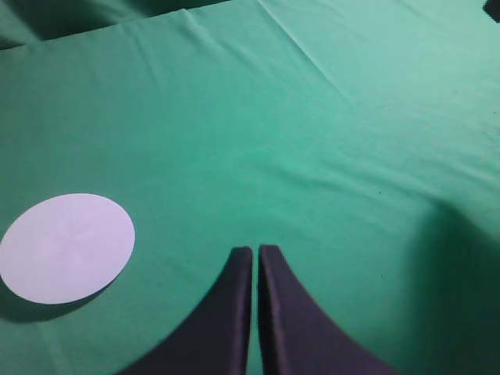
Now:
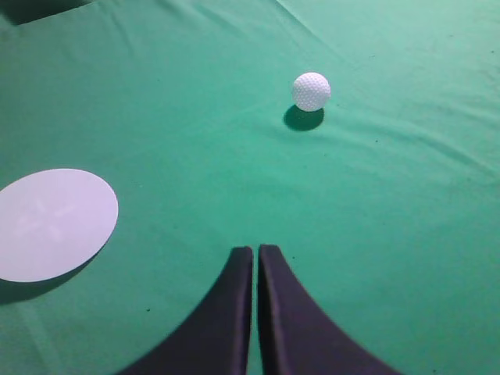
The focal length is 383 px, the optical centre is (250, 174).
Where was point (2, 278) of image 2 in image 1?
[24, 299]
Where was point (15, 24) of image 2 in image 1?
[41, 39]
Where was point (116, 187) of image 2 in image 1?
[133, 216]
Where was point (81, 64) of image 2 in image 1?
[105, 87]
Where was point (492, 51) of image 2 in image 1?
[494, 112]
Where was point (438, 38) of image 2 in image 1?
[444, 94]
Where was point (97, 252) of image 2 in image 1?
[112, 280]
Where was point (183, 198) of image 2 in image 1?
[196, 233]
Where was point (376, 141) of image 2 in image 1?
[379, 193]
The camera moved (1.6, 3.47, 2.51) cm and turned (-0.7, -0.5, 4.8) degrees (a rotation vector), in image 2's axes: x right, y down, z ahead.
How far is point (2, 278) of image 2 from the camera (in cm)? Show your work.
Same point in image 1: (24, 299)
Lens distortion: small
Corrected for the turn = (24, 299) rotated by (0.7, 0.5, -4.8) degrees = (40, 311)
Parallax in x = 40 − 2 = 38 px
Pixels from centre = 40 − 250 = -210 px
Depth = (focal length × move right − pixels from centre × move ahead) / parallax = (383 × 1.6 − (-210) × 2.51) / 38 = (612.8 − (-527.1)) / 38 = 1139.9 / 38 = 30.0 cm
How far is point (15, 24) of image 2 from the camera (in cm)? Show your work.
Same point in image 1: (41, 39)
Lens distortion: small
Corrected for the turn = (41, 39) rotated by (0.7, 0.5, -4.8) degrees = (34, 52)
Parallax in y = 52 − 24 = 28 px
Pixels from centre = 52 − 174 = -122 px
Depth = (focal length × move down − pixels from centre × move ahead) / parallax = (383 × 3.47 − (-122) × 2.51) / 28 = (1329.01 − (-306.22)) / 28 = 1635.23 / 28 = 58.4 cm
